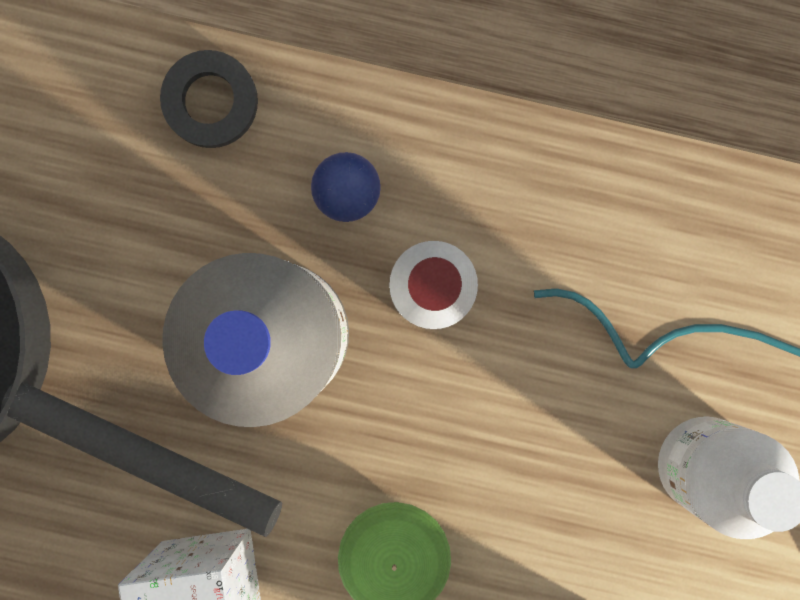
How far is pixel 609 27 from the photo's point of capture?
1.849m

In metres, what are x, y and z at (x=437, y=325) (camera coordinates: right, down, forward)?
(0.022, 0.015, 1.105)

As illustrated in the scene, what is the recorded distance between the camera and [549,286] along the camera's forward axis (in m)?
1.204

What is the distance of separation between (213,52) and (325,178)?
4.22 inches

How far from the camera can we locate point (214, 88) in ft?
3.953

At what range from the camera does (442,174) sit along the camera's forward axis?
47.42 inches

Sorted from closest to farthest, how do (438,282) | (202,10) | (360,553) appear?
(438,282), (360,553), (202,10)

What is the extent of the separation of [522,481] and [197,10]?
80.2cm

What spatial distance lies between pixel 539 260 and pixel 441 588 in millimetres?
213

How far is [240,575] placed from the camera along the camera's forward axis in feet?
3.616

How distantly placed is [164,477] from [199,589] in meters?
0.098

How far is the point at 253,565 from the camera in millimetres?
1188

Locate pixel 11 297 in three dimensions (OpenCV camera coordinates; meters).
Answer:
(-0.242, -0.002, 1.200)

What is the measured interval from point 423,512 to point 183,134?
10.80 inches

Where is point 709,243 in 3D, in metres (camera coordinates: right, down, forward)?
(0.194, -0.035, 1.204)

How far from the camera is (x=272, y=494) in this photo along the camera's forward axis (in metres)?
1.204

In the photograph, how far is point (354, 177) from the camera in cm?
116.3

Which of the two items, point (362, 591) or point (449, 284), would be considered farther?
point (362, 591)

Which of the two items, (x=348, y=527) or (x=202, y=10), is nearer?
(x=348, y=527)

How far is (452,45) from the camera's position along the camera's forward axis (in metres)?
1.849

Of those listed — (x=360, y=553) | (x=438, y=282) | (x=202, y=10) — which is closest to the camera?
(x=438, y=282)

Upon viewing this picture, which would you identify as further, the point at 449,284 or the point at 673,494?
the point at 673,494

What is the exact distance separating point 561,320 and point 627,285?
0.153ft
